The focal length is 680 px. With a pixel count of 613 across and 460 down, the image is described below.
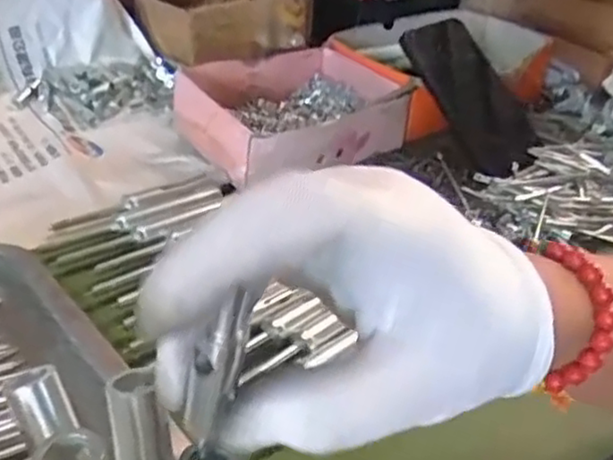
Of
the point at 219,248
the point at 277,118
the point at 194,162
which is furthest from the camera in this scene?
the point at 277,118

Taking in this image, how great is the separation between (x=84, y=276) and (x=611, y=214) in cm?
39.8

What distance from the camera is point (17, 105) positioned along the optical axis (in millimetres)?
646

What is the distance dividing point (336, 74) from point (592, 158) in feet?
0.79

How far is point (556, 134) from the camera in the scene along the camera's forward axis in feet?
2.17

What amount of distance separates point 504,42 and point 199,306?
665mm

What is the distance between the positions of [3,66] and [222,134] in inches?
11.50

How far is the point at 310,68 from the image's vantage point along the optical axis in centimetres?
67.2

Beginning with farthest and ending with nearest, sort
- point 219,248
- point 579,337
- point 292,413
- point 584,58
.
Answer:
point 584,58, point 579,337, point 292,413, point 219,248

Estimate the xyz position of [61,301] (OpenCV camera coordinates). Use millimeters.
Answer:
(-147, 43, 402)

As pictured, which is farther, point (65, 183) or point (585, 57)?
point (585, 57)

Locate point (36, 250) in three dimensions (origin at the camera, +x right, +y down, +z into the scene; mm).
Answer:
(-191, 14, 473)

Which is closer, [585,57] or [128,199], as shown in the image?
[128,199]

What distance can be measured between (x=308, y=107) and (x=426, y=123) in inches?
4.51

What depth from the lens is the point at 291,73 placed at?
0.67m

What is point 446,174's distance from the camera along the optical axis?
1.872ft

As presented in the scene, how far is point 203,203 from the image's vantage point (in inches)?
20.51

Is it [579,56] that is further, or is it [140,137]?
[579,56]

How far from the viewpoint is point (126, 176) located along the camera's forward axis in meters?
0.56

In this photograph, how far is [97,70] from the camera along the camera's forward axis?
71.1 centimetres

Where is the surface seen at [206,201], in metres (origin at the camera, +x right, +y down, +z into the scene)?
(-0.077, -0.022, 0.521)

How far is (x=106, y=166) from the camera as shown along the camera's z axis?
1.873 feet

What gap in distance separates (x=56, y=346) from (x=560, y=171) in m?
0.42
